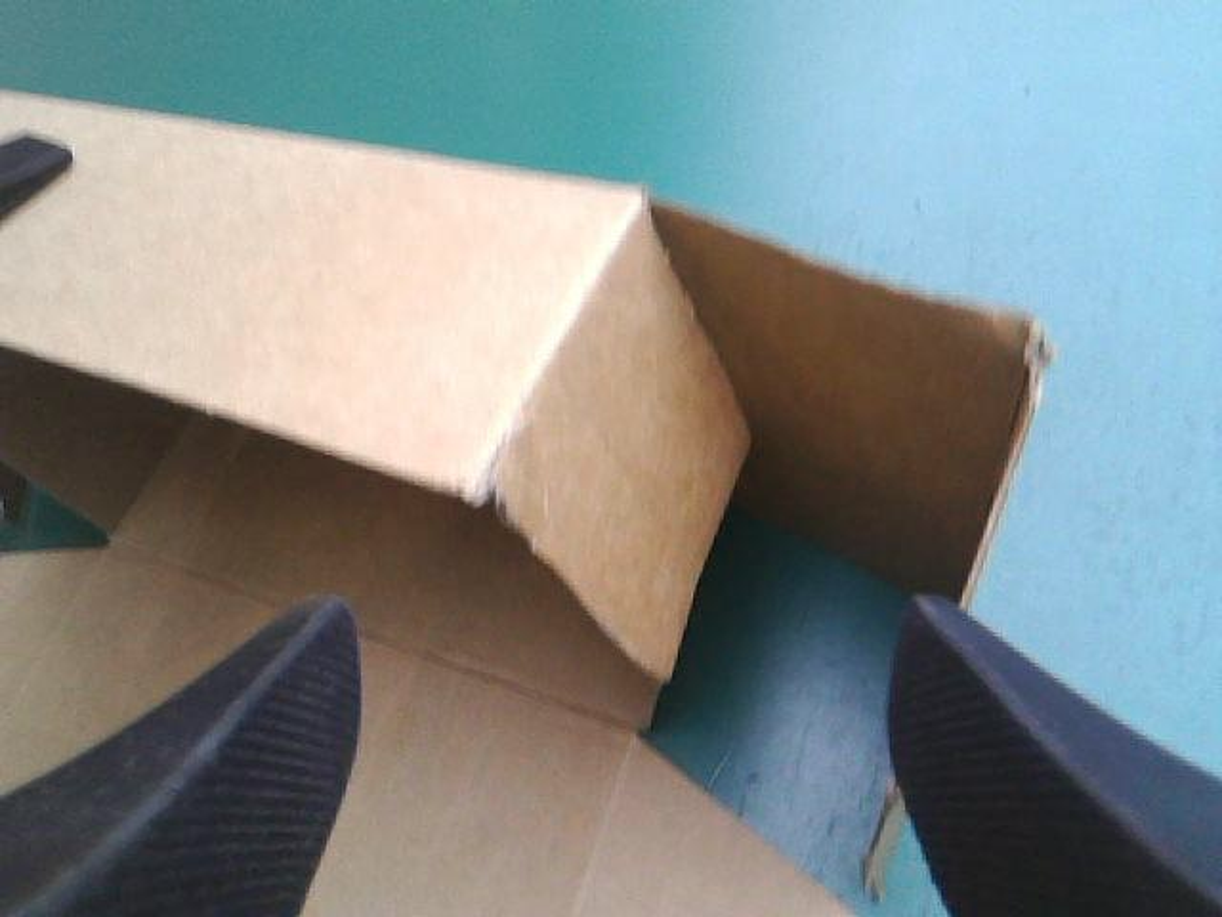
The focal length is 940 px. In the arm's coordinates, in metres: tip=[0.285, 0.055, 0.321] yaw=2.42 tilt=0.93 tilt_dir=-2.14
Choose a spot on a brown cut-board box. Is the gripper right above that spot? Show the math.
Brown cut-board box: at (281, 459)
Spot straight below the gripper: (740, 878)
Gap right in the picture: about -0.210 m
Gap up in the picture: about 0.181 m
Picture right, in the arm's axes = (cos(yaw), sin(yaw)) = (cos(2.42), sin(2.42)) = (-0.751, 0.661)
Picture up, in the arm's axes = (-sin(yaw), cos(yaw)) = (-0.661, -0.751)
Move = gap right * picture right + gap up * picture up = -0.210 * (-0.751, 0.661) + 0.181 * (-0.661, -0.751) = (0.038, -0.275) m
Target = tip + move = (0.285, 0.055) + (0.038, -0.275) = (0.323, -0.220) m
Distance to move = sqrt(0.038^2 + (-0.275)^2) = 0.278 m
Lined up (within 0.02 m)? 0.278 >= 0.02, so no
